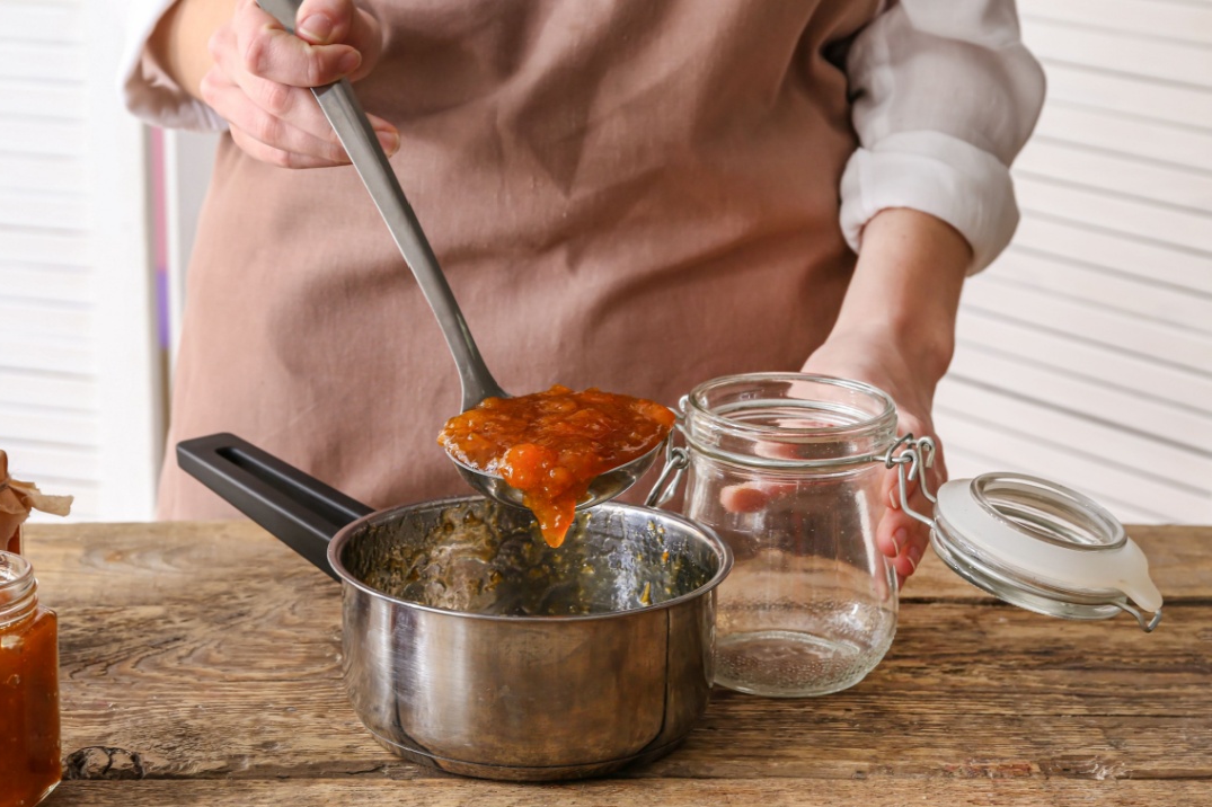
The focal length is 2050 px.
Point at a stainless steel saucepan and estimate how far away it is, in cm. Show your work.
Pixel: (500, 621)
Opposite edges: (179, 461), (707, 694)
Span in the image = √((707 - 179)² + (694 - 461)²) = 577 px
Actual span ≈ 23.1 cm
Distance from the camera = focal length · actual span / span in the image = 2050 · 23.1 / 577 = 82.1 cm
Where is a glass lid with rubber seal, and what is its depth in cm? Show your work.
Pixel: (1033, 542)
Opposite edges: (886, 461), (1160, 605)
Span in the image = √((1160 - 886)² + (605 - 461)²) = 310 px
Actual span ≈ 12.1 cm
Distance from the camera = focal length · actual span / span in the image = 2050 · 12.1 / 310 = 80.0 cm
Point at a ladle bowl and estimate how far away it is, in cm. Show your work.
Pixel: (592, 494)
Opposite edges: (470, 486), (649, 468)
Span in the image = √((649 - 470)² + (486 - 468)²) = 180 px
Actual span ≈ 7.9 cm
Distance from the camera = focal length · actual span / span in the image = 2050 · 7.9 / 180 = 90.0 cm
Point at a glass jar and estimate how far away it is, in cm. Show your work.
Pixel: (794, 528)
Opposite edges: (779, 374), (811, 694)
Span in the image = √((811 - 779)² + (694 - 374)²) = 322 px
Actual span ≈ 14.2 cm
Distance from the camera = focal length · actual span / span in the image = 2050 · 14.2 / 322 = 90.4 cm
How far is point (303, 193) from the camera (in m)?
1.126
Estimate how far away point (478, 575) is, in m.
0.959
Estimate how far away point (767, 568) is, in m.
0.911
